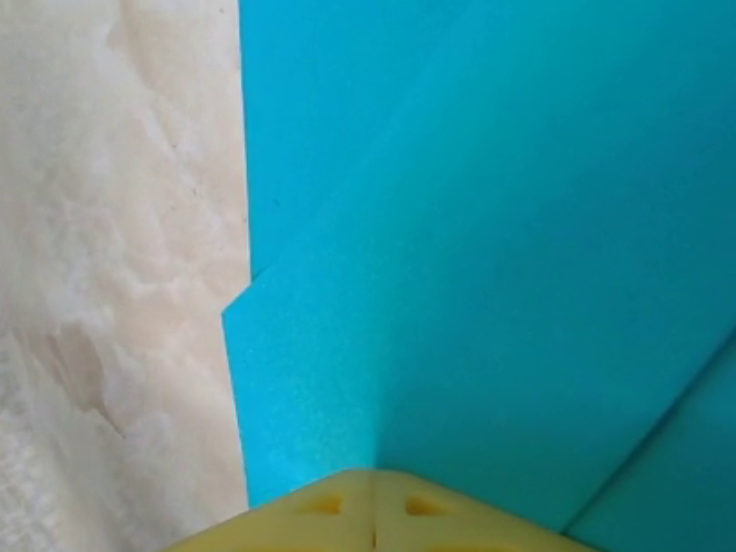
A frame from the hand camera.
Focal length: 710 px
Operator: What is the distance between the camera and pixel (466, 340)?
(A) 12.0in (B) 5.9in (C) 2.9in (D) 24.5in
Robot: C
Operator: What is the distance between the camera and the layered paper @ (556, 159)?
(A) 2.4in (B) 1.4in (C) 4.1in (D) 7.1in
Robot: A
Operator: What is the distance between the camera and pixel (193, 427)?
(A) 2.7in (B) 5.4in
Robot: B
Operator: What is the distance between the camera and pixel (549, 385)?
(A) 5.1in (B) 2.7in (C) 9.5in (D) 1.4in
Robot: B
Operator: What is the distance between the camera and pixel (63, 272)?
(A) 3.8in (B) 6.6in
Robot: B
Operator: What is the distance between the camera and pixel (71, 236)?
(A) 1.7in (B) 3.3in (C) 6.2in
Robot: C
